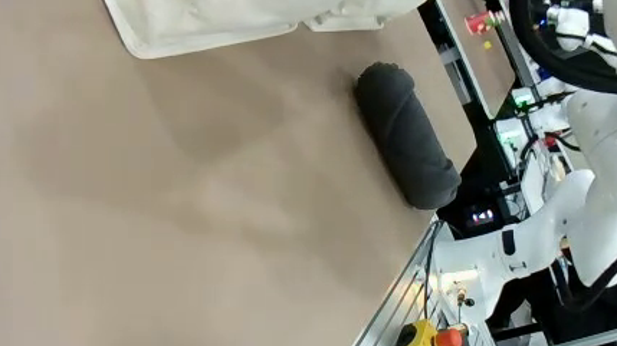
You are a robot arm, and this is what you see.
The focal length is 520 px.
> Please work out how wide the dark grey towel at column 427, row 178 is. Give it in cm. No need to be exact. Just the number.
8
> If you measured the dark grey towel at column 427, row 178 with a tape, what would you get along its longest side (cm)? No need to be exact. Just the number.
21
